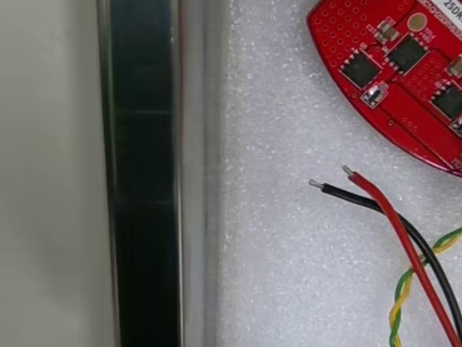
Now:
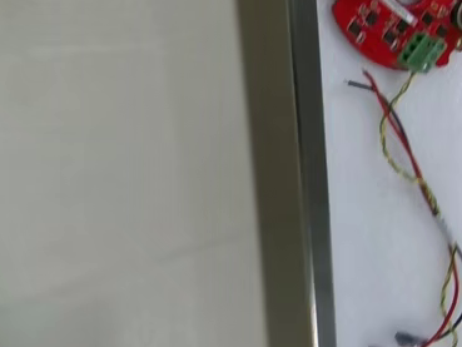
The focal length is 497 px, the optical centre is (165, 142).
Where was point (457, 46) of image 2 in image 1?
out of view
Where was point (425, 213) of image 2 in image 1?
out of view
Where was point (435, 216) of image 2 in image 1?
out of view
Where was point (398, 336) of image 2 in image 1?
out of view
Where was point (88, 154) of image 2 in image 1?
out of view
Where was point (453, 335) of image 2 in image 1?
out of view
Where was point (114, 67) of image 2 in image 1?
out of view
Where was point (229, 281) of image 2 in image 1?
out of view
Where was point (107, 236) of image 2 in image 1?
out of view
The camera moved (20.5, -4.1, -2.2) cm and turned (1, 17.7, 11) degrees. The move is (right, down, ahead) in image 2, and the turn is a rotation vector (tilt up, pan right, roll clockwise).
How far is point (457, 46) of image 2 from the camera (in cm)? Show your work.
In image 1: out of view, so can't triangulate
Depth by eye ≈ 23.1 cm
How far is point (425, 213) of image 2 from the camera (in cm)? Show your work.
In image 1: out of view, so can't triangulate
Depth by eye ≈ 26.7 cm
